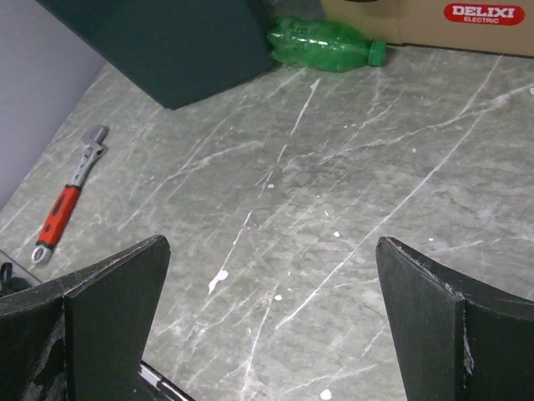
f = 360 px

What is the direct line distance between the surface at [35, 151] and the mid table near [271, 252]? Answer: Close to 57.7 cm.
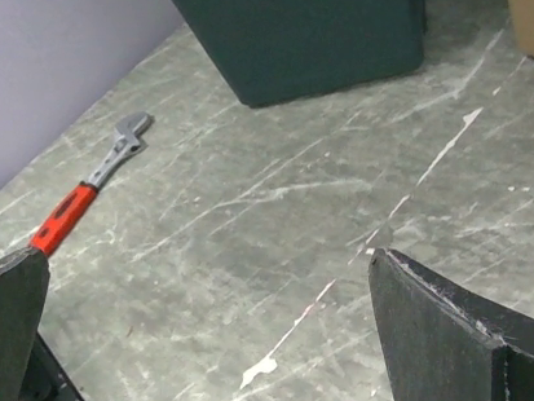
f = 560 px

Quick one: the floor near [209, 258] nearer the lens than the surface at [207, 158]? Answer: yes
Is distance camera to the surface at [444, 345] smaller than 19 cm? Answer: yes
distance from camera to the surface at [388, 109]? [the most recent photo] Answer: About 57.1 cm.
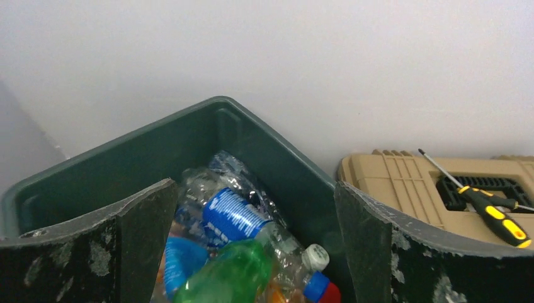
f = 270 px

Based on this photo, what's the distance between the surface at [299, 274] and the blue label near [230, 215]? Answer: 10.7 cm
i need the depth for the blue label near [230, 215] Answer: Close to 33.9 cm.
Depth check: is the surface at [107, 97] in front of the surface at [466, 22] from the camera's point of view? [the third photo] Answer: no
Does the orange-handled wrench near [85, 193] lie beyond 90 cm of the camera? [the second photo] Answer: no
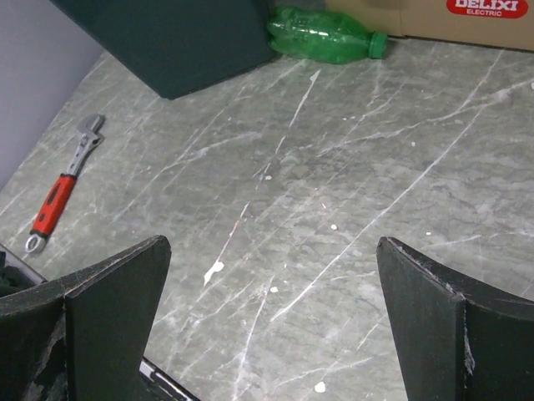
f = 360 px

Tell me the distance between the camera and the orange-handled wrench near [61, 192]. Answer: Roughly 59.5 cm from the viewpoint.
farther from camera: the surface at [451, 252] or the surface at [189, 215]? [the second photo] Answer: The surface at [189, 215] is more distant.
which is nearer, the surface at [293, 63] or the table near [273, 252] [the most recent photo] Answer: That would be the table near [273, 252].
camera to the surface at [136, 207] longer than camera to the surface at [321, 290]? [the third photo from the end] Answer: yes
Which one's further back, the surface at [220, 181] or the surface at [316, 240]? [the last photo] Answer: I think the surface at [220, 181].
